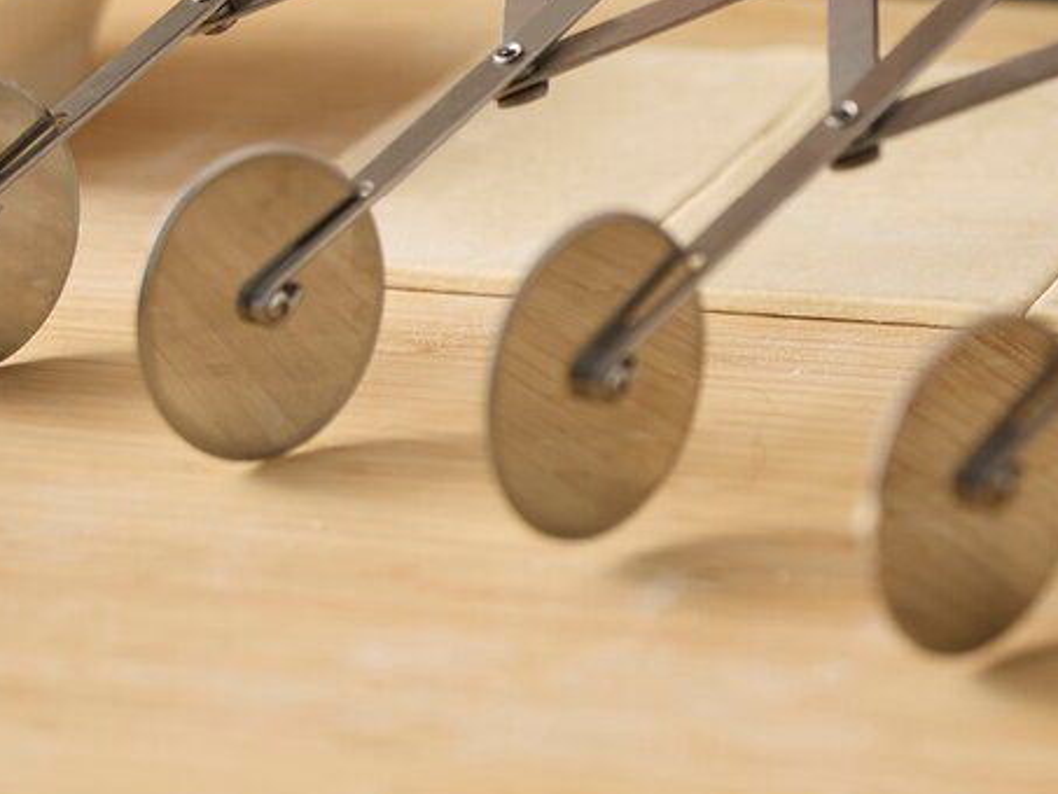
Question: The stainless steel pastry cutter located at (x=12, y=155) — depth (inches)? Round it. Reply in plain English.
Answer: Somewhere near 30in.

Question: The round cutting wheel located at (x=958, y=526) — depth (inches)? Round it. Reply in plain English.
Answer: Somewhere near 25in.

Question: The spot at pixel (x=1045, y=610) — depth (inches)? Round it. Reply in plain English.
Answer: Somewhere near 26in.

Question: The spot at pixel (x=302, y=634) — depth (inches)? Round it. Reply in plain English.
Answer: Somewhere near 26in.

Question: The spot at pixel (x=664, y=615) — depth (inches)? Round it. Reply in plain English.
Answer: Somewhere near 26in.

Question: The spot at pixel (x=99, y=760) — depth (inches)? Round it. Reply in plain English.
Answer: Somewhere near 25in.

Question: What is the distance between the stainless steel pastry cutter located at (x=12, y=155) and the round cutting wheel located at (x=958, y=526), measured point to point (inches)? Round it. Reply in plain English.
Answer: My estimate is 8in.

